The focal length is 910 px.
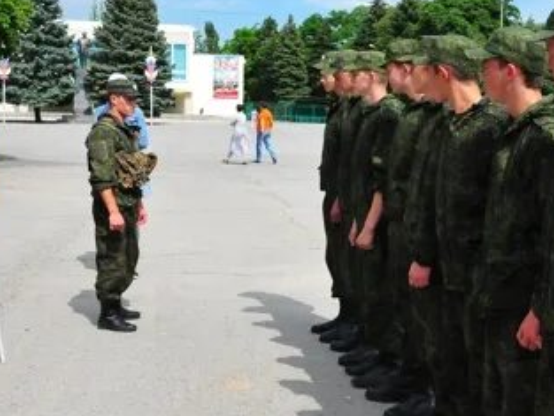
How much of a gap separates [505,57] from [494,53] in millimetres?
57

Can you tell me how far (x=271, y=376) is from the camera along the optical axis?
645cm

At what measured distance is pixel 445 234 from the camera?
4418mm

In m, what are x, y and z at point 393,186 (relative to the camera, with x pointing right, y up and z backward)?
(0.72, 0.13, -5.63)

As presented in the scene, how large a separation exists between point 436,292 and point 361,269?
1.79 m

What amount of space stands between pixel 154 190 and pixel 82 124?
38.8 m

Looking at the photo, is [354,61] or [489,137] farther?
[354,61]

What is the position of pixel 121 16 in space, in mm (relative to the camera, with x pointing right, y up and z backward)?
(-11251, 13932, -68225)

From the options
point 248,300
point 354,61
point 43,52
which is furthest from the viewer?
point 43,52

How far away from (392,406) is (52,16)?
61.5 meters

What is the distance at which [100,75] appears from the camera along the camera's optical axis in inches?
2652

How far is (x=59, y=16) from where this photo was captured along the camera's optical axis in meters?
64.5

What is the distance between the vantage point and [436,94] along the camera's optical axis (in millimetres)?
4789

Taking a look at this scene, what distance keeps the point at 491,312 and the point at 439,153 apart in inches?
42.3

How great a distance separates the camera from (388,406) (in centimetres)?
584

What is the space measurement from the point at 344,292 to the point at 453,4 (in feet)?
244

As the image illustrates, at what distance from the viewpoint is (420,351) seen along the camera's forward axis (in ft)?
17.2

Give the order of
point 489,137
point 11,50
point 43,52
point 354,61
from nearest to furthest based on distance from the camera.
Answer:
1. point 489,137
2. point 354,61
3. point 11,50
4. point 43,52

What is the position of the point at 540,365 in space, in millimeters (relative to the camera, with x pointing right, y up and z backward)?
(997, -598, -3385)

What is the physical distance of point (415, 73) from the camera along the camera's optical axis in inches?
216

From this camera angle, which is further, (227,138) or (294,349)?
(227,138)

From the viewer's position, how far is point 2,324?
7886 millimetres

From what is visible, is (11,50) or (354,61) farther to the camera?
(11,50)
